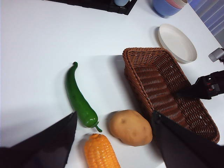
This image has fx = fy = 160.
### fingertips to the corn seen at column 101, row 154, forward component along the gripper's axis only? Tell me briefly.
Looks like 0.092 meters.

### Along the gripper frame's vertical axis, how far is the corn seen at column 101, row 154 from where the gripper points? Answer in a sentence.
Moving 0.129 meters down aligns it.

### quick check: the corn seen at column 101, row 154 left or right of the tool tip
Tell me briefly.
Hmm, left.

